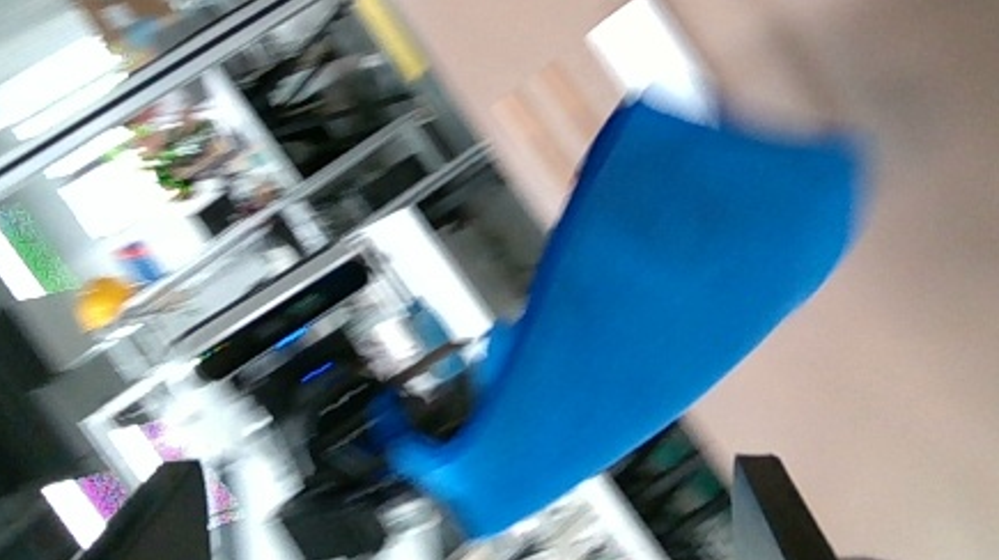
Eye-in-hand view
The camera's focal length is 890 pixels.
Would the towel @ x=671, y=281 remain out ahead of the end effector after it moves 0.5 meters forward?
no
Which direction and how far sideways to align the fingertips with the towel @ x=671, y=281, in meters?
right: 0.070 meters
